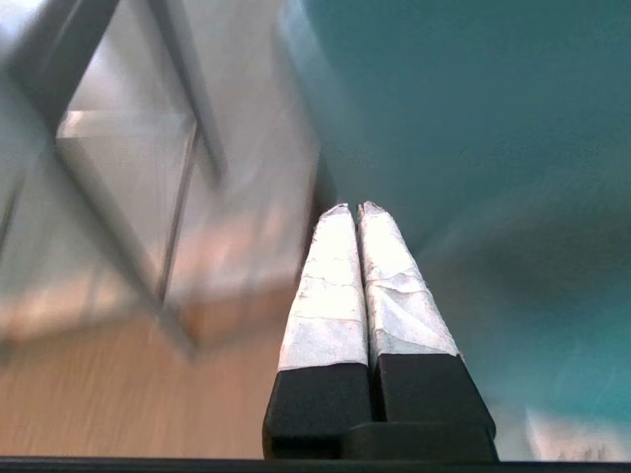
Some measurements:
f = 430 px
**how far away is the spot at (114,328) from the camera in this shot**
Roughly 82.7 cm.

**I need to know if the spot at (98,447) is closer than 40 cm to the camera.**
No

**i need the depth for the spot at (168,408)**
Close to 75.4 cm.

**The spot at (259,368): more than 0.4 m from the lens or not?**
Yes

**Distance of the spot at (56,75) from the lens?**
36.6 cm from the camera.

